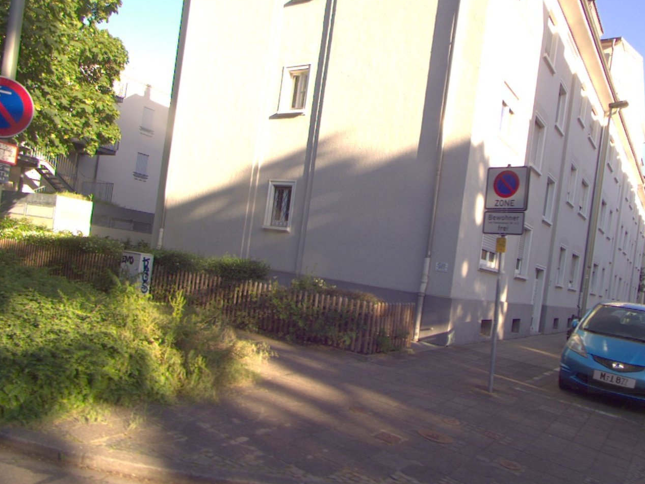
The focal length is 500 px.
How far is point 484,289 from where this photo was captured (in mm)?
11990

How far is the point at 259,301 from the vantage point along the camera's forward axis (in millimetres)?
9413

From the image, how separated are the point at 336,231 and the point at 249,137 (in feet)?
13.8

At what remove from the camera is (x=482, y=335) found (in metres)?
12.5

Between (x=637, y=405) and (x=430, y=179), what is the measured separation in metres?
5.92

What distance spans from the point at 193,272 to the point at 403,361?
4845 millimetres

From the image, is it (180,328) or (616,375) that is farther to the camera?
(616,375)

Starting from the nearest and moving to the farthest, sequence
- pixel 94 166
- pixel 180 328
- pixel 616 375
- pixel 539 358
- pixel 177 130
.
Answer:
pixel 180 328
pixel 616 375
pixel 539 358
pixel 177 130
pixel 94 166

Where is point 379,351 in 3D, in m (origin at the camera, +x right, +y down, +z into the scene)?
(0.96, 1.77, 8.32)

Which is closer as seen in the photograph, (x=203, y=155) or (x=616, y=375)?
(x=616, y=375)

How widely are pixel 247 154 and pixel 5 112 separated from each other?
9.41 meters

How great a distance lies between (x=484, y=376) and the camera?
7.74 meters

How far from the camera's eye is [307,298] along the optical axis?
8768mm

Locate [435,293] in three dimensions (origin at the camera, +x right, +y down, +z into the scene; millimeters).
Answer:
(2457, 1063, 10707)

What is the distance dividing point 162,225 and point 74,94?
750 cm

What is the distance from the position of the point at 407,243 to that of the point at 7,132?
777 cm

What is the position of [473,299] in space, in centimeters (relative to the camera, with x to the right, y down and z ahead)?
(352, 128, 1138)

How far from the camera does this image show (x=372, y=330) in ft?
26.5

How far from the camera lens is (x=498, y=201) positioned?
22.9ft

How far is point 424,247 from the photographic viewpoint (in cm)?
1101

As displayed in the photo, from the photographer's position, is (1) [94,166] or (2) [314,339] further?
(1) [94,166]

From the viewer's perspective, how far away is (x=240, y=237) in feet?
47.9

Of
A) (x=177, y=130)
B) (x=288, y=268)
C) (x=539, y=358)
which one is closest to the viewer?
(x=539, y=358)
